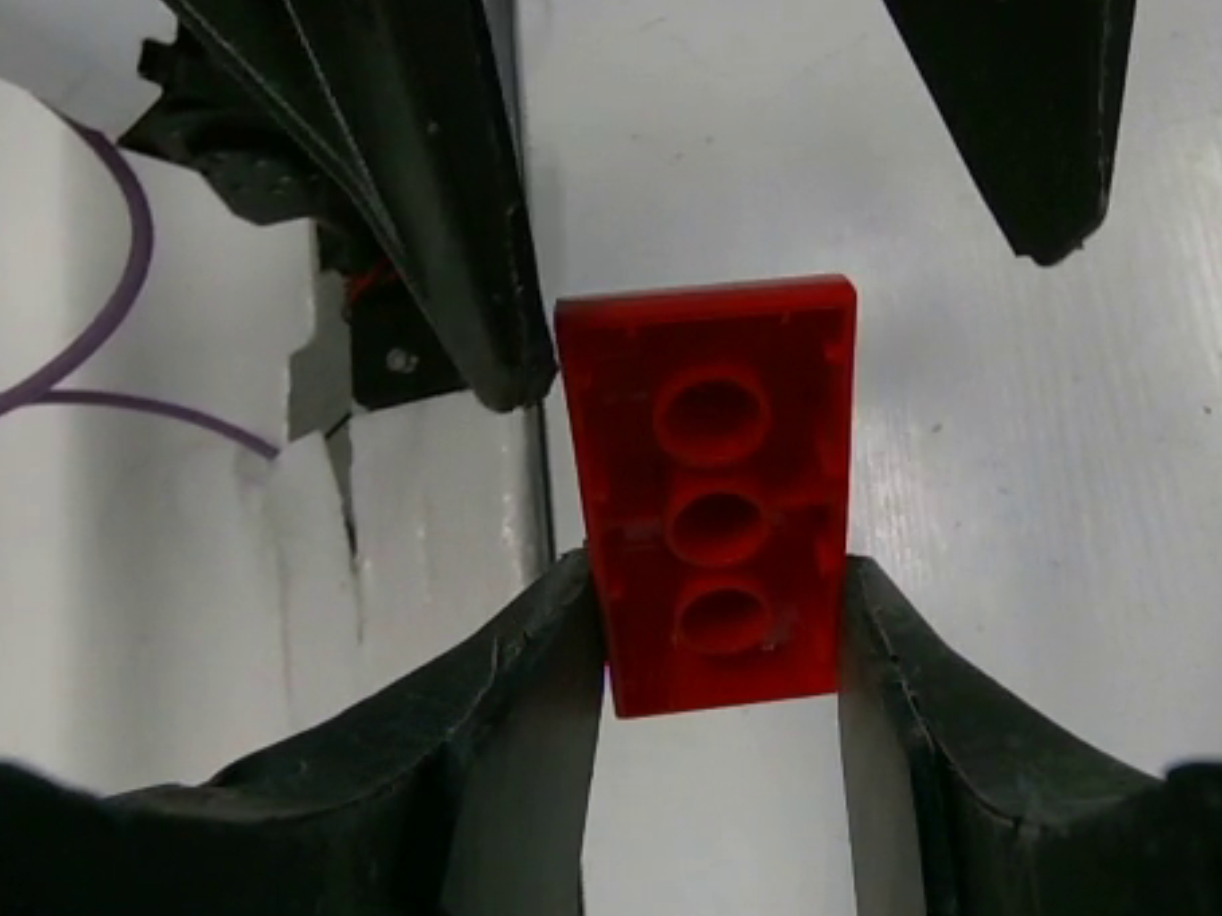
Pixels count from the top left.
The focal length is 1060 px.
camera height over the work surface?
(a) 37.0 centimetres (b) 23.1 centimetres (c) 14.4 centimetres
a

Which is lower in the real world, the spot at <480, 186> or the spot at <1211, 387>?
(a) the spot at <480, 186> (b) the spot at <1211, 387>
b

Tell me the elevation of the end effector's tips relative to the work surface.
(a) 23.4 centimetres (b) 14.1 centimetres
a

